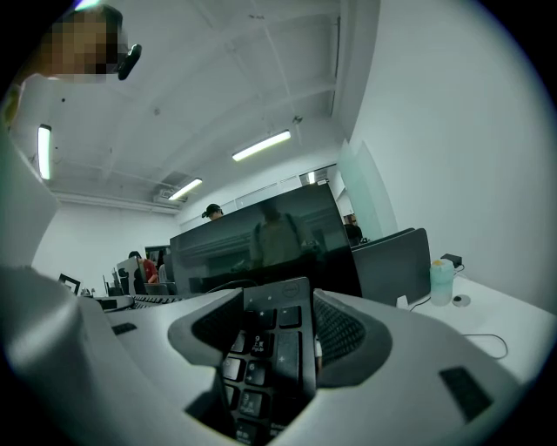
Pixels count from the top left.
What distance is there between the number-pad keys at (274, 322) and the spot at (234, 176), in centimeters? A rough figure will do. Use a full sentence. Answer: A straight line from the number-pad keys at (274, 322) to the spot at (234, 176) would be 355 cm long.
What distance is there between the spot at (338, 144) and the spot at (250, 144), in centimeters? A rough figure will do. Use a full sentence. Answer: A straight line from the spot at (338, 144) to the spot at (250, 144) would be 213 cm long.
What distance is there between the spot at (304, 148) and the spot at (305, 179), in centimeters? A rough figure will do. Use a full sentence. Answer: A straight line from the spot at (304, 148) to the spot at (305, 179) would be 73 cm long.
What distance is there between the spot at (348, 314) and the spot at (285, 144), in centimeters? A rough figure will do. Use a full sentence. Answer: A straight line from the spot at (348, 314) to the spot at (285, 144) would be 343 cm long.
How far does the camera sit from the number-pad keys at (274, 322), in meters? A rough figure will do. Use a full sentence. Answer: The camera sees the number-pad keys at (274, 322) at a depth of 0.10 m.
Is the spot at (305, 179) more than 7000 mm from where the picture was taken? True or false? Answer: false
